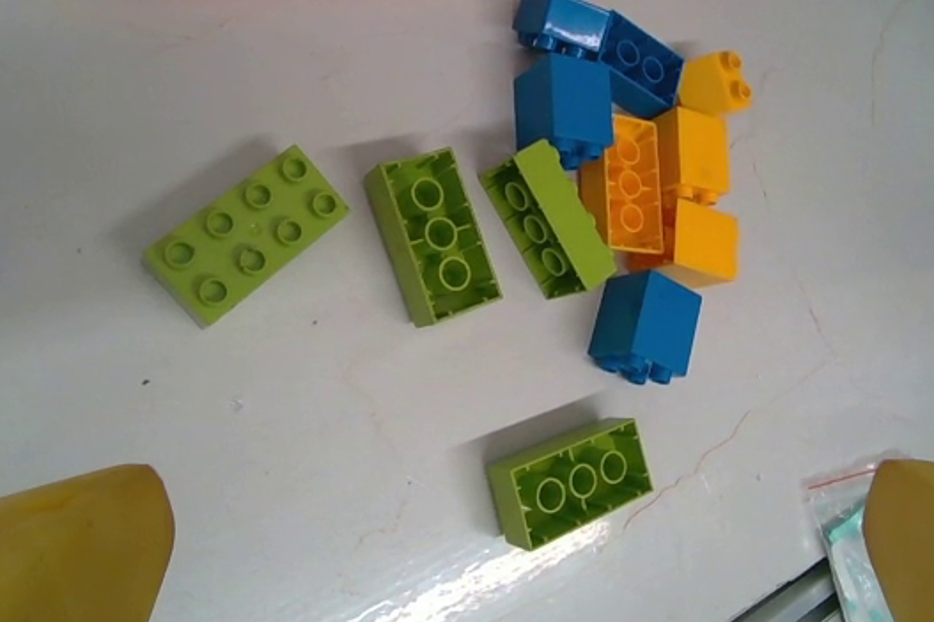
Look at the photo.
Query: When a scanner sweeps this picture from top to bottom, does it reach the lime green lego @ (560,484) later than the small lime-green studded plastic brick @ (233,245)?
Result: yes
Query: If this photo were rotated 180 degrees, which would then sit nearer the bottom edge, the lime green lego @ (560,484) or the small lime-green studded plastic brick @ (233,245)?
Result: the small lime-green studded plastic brick
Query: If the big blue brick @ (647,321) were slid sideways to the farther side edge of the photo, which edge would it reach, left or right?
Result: left
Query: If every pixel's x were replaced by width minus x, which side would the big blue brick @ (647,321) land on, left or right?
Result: left
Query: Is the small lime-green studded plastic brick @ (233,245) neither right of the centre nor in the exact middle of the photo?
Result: yes
